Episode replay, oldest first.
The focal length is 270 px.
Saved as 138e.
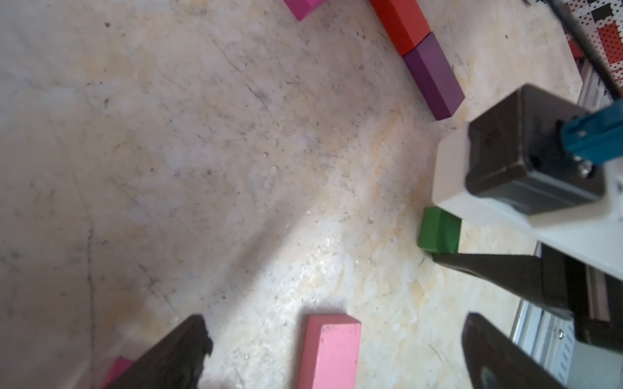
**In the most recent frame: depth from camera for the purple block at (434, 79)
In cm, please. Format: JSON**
{"result_cm": 19.5}

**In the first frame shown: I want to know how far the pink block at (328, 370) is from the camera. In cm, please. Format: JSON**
{"result_cm": 14.5}

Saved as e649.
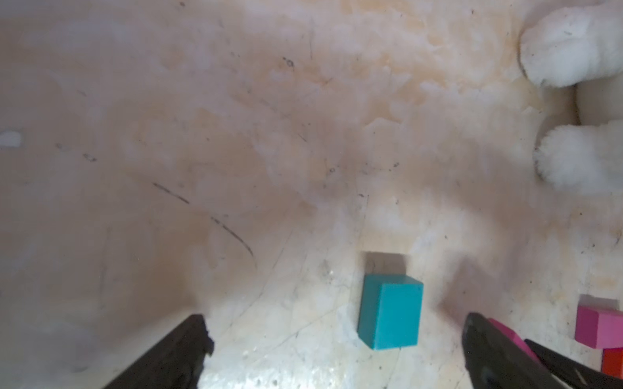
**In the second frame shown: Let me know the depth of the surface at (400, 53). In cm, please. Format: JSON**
{"result_cm": 14.5}

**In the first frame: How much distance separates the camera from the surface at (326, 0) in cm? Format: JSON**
{"result_cm": 16.6}

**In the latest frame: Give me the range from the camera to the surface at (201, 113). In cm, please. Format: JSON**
{"result_cm": 10.9}

